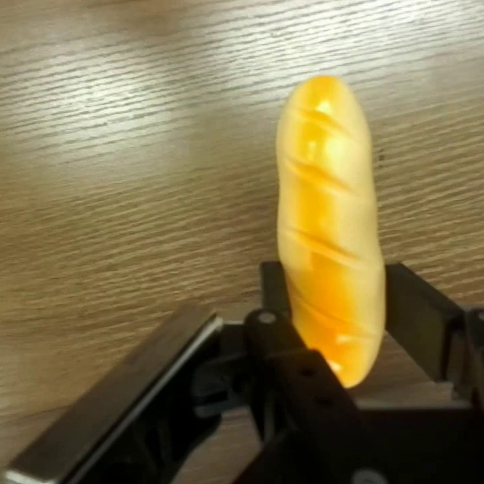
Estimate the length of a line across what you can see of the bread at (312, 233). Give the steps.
Real span ≈ 3.4 cm
Edge pixels: (277, 237), (378, 227)
Span in pixels = √((378 − 277)² + (237 − 227)²) = 101 px
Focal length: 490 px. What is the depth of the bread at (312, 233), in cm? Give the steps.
Distance = focal length × real span / span in pixels = 490 × 3.4 / 101 = 16.5 cm
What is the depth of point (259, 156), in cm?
24.0
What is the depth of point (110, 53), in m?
0.241
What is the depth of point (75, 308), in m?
0.248
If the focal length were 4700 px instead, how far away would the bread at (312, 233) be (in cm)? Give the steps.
Distance = focal length × real span / span in pixels = 4700 × 3.4 / 101 = 158.2 cm
